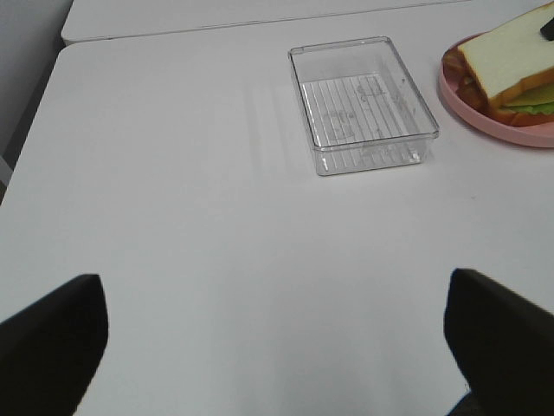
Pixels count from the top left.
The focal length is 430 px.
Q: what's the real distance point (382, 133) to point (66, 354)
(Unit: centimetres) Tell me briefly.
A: About 46.2 centimetres apart.
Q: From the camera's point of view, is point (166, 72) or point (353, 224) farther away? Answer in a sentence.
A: Point (166, 72) sits farther back.
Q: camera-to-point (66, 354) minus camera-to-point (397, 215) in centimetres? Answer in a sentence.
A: That's about -33.6 centimetres.
